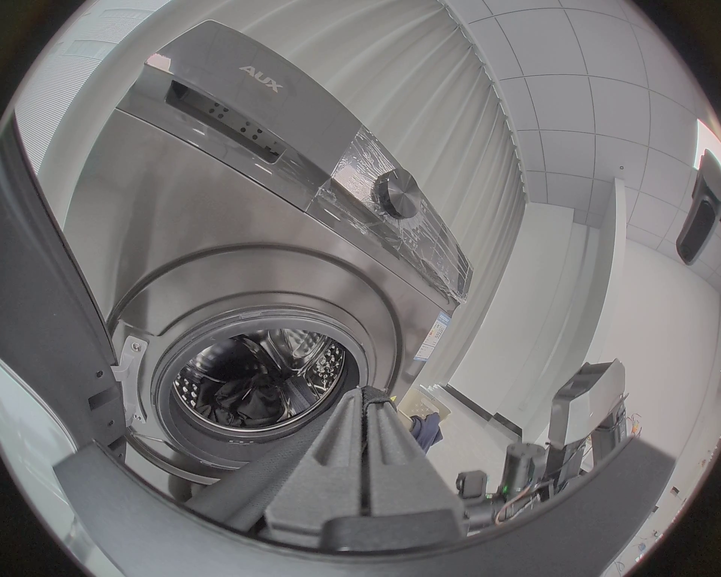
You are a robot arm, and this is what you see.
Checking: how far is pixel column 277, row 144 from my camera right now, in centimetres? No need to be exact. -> about 13 centimetres
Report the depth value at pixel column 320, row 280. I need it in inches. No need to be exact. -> about 8 inches
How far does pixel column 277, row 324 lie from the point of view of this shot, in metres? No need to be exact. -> about 0.20 metres
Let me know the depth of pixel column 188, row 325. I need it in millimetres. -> about 148 millimetres
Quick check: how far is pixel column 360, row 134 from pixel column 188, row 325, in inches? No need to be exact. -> about 10 inches
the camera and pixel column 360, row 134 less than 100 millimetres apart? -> no
